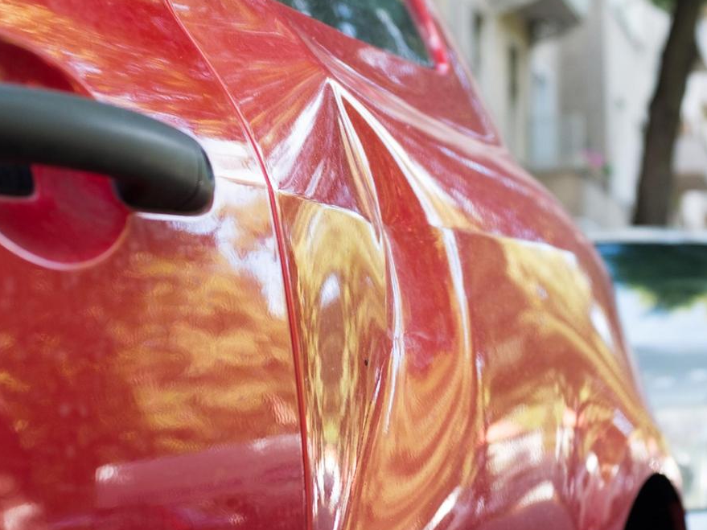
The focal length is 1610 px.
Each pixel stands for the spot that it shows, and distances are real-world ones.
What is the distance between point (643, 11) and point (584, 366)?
1329 inches

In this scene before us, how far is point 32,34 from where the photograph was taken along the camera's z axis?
132 centimetres

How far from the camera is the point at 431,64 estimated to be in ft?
8.08

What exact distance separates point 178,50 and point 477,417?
633 millimetres

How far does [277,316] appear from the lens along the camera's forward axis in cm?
147

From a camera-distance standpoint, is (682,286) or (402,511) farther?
(682,286)

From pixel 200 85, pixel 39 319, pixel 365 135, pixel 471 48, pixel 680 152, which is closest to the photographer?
pixel 39 319

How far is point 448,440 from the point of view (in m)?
1.83

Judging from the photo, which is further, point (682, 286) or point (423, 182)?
point (682, 286)

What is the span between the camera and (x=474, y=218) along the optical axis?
2103 millimetres

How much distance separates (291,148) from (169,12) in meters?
0.18

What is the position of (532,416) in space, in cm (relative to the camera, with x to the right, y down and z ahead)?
(24, 20, 211)

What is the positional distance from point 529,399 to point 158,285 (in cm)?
88

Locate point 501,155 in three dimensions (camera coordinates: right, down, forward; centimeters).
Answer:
(23, -17, 252)

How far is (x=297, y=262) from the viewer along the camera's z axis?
153cm

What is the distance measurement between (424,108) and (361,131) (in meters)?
0.41

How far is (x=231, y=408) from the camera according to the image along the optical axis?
54.3 inches

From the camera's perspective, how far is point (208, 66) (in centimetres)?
154

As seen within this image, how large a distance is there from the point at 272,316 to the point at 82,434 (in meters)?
0.28

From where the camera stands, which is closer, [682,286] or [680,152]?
[682,286]

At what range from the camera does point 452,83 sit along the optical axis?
2.51 meters

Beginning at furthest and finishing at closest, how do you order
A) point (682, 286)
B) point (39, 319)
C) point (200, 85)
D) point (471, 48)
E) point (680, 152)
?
point (680, 152)
point (471, 48)
point (682, 286)
point (200, 85)
point (39, 319)

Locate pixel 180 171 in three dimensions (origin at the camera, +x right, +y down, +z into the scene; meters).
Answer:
(-0.14, -0.08, 1.32)
